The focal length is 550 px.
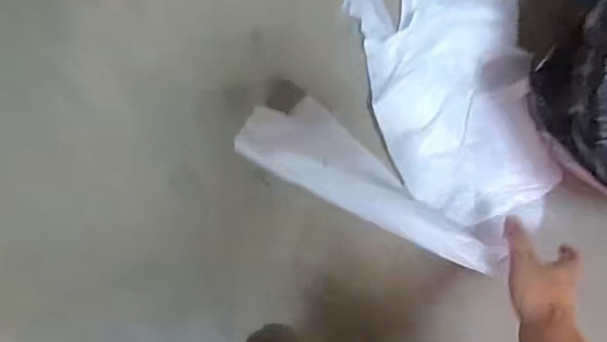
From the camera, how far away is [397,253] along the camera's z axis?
27.55 inches

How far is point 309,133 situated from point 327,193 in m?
0.076

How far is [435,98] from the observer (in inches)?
24.23

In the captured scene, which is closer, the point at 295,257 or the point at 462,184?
the point at 462,184

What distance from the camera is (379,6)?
2.094 ft

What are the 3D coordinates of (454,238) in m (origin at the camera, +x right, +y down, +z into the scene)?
(0.157, 0.069, 0.572)

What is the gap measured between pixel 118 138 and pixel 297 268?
1.569 ft

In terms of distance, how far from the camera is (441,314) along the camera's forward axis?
2.290ft

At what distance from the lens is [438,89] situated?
2.022 ft

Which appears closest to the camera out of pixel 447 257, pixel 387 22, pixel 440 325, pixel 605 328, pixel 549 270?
pixel 549 270

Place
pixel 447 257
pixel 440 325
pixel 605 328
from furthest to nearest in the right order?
pixel 605 328, pixel 440 325, pixel 447 257

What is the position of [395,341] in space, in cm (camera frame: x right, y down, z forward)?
(11.9, 21.9, 72.2)

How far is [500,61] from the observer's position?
0.604m

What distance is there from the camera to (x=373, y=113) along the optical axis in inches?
24.66

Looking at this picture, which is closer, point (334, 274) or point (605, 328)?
point (334, 274)

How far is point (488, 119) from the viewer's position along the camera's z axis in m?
0.606

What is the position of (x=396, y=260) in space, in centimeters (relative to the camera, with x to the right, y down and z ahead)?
(11.9, 11.3, 70.2)

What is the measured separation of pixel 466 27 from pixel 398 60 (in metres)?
0.084

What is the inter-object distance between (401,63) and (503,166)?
0.530 feet

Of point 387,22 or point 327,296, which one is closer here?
point 387,22

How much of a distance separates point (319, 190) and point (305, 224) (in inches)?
4.00

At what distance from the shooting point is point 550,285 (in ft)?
1.462

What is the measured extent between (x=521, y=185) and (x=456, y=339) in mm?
217
